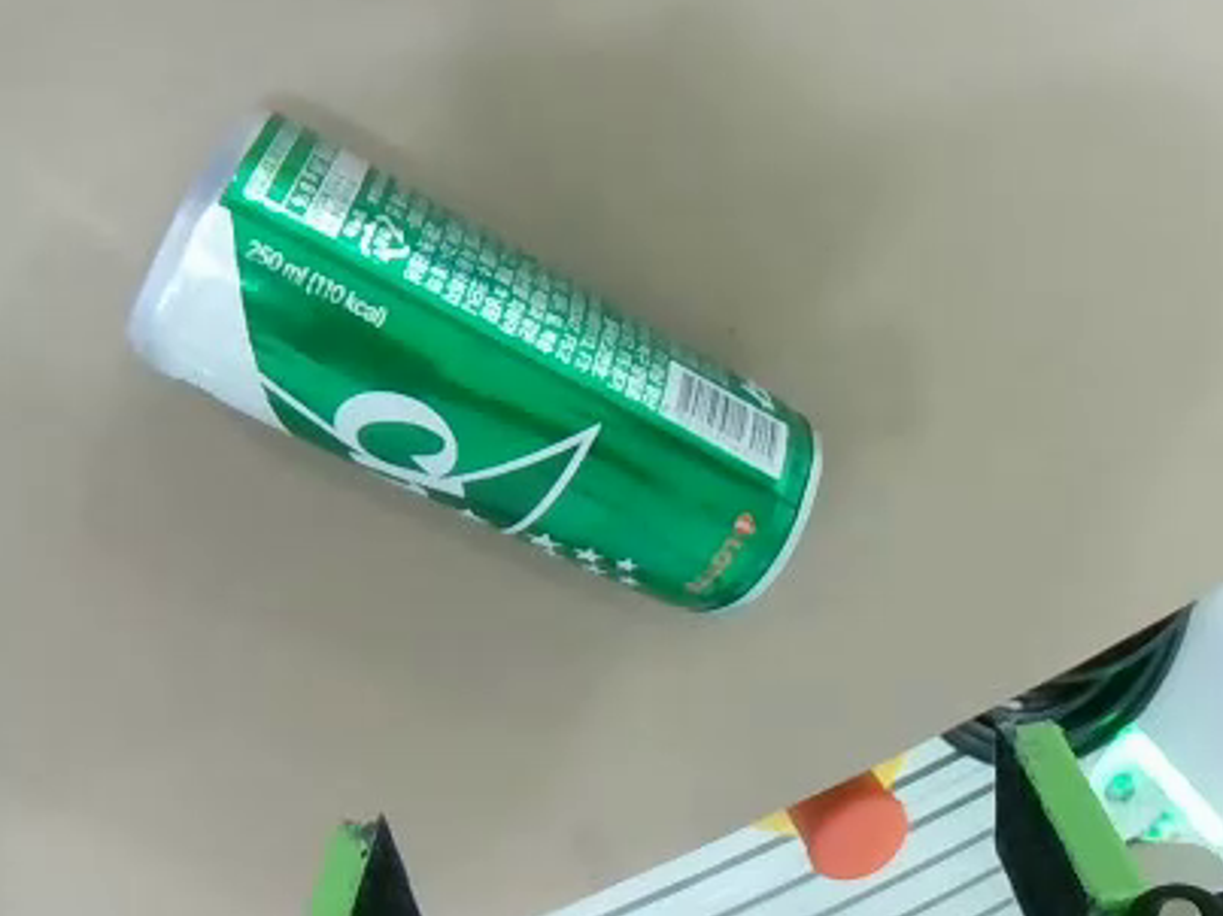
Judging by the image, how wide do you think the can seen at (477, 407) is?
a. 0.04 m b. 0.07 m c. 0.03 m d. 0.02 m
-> a. 0.04 m
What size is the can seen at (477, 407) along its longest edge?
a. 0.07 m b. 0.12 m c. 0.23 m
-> b. 0.12 m
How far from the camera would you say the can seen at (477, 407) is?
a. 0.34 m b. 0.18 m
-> b. 0.18 m
